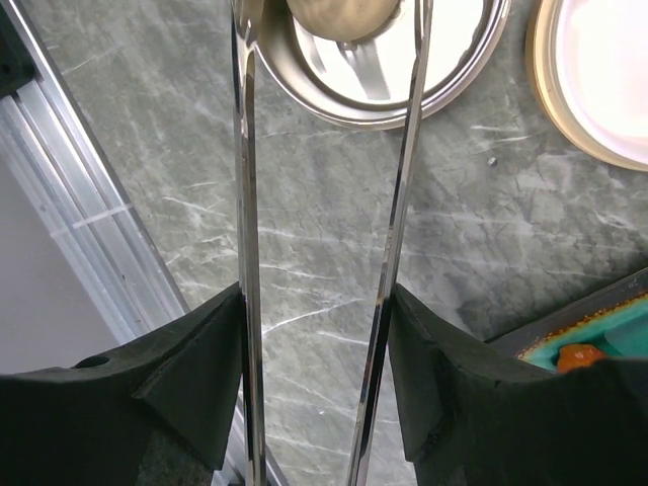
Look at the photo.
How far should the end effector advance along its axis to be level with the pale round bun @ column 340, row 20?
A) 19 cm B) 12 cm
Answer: B) 12 cm
